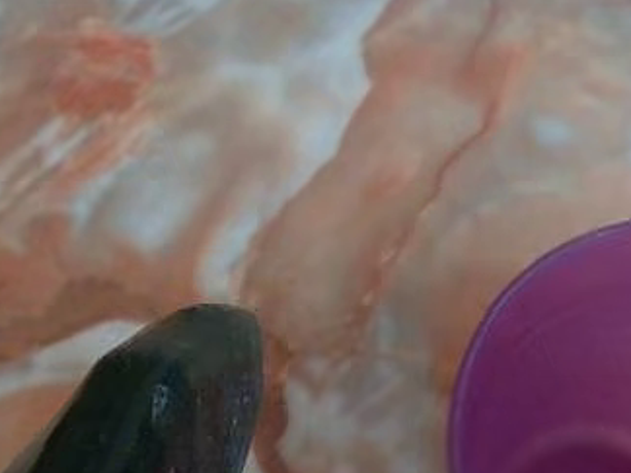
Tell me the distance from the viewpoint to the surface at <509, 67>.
0.254m.

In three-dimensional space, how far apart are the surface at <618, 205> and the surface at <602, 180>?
0.010m.

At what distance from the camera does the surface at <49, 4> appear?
0.290m.

